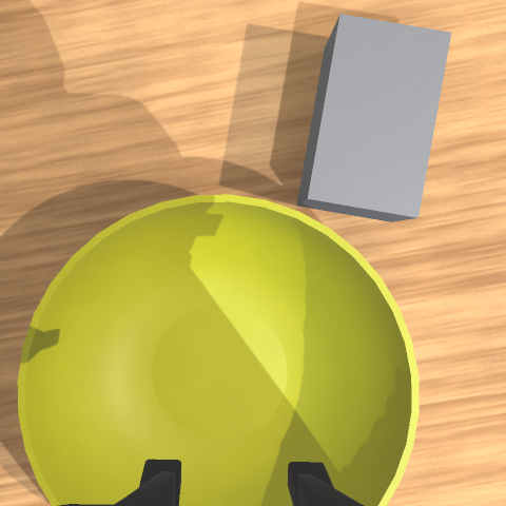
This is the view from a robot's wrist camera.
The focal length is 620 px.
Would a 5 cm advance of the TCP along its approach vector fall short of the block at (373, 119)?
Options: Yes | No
Yes
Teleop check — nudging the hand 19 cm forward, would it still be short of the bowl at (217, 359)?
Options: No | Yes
No
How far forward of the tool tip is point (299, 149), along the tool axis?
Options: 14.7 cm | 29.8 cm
14.7 cm
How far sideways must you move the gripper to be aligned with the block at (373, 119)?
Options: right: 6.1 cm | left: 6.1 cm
right: 6.1 cm
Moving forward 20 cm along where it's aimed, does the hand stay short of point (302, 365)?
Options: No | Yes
No
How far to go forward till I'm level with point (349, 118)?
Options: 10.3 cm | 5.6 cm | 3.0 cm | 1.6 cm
10.3 cm
